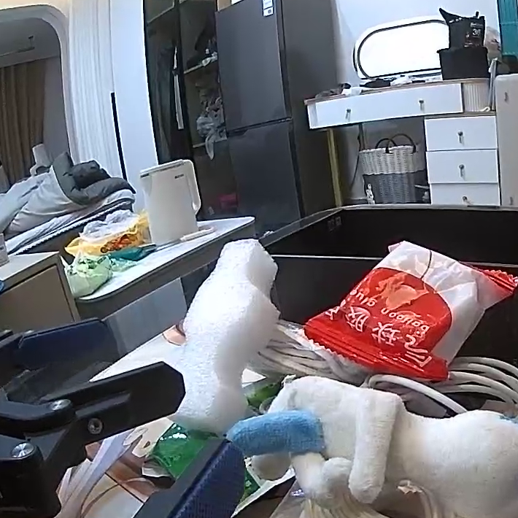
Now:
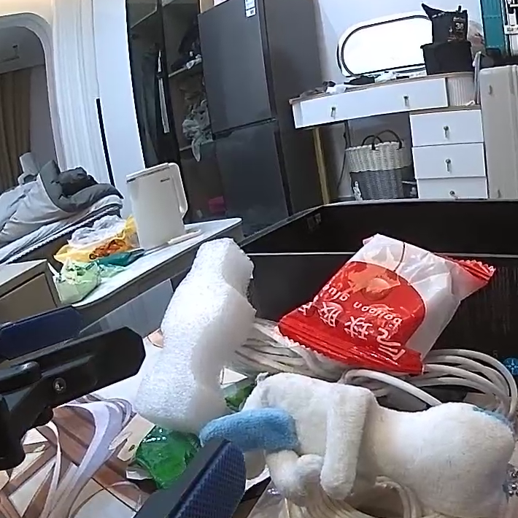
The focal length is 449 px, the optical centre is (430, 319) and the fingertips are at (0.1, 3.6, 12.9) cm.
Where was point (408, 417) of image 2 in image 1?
[436, 423]
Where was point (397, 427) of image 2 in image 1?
[425, 432]
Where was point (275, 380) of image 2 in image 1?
[303, 383]
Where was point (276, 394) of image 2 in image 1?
[303, 397]
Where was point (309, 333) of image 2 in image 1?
[335, 336]
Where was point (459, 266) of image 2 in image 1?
[485, 276]
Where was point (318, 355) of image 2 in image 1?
[343, 359]
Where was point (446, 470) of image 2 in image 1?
[472, 476]
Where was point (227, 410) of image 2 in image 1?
[250, 411]
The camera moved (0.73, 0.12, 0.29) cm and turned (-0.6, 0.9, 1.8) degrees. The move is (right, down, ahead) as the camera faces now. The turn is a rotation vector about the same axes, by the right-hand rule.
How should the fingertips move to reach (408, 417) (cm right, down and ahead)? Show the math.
In image 1: (436, 423)
Lens distortion: small
With the camera's turn undone = (436, 423) rotated by (0.6, -0.9, -1.8) degrees = (432, 418)
Disparity in x = 432 - 408 = 24 px
Pixels from centre = 432 - 430 = 2 px
Depth = (focal length * move right - pixels from centre * move ahead) / disparity = (449 * 0.73 - 2 * 0.29) / 24 = (327.77 - 0.58) / 24 = 327.19 / 24 = 13.6 cm
Right of the camera = (x - centre x) * depth / focal length = (408 - 430) * 13.6 / 449 = -0.7 cm
Down from the camera = (y - centre y) * depth / focal length = (417 - 319) * 13.6 / 449 = 3.0 cm
From the fingertips = (right, down, depth) - fingertips = (-0.7, 3.0, 13.6) - (0.1, 3.6, 12.9) = (-0.8, -0.6, 0.7) cm
Between the fingers? maybe
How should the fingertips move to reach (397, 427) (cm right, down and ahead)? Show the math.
In image 1: (425, 432)
Lens distortion: small
With the camera's turn undone = (425, 432) rotated by (0.6, -0.9, -1.8) degrees = (421, 427)
Disparity in x = 421 - 397 = 24 px
Pixels from centre = 421 - 430 = -9 px
Depth = (focal length * move right - pixels from centre * move ahead) / disparity = (449 * 0.73 - (-9) * 0.29) / 24 = (327.77 - (-2.61)) / 24 = 330.38 / 24 = 13.8 cm
Right of the camera = (x - centre x) * depth / focal length = (397 - 430) * 13.8 / 449 = -1.0 cm
Down from the camera = (y - centre y) * depth / focal length = (427 - 319) * 13.8 / 449 = 3.3 cm
From the fingertips = (right, down, depth) - fingertips = (-1.0, 3.3, 13.8) - (0.1, 3.6, 12.9) = (-1.1, -0.3, 0.9) cm
Between the fingers? maybe
